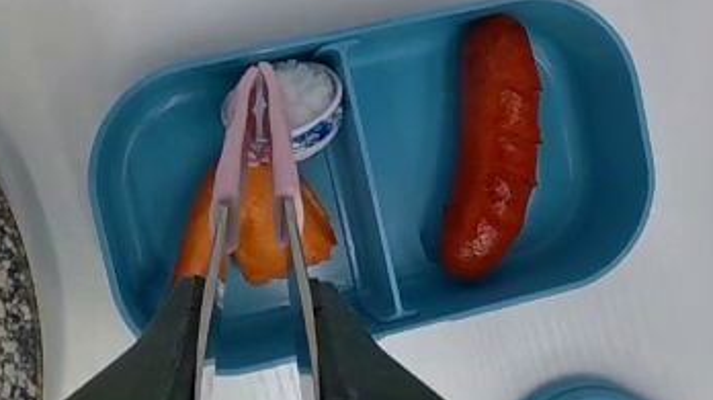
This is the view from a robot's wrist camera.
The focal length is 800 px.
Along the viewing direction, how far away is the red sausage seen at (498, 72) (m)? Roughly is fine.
Looks like 0.28 meters.
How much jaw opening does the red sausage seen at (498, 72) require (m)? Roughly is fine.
Around 0.03 meters, I'd say.
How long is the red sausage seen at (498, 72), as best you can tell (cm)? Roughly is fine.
9 centimeters, roughly.
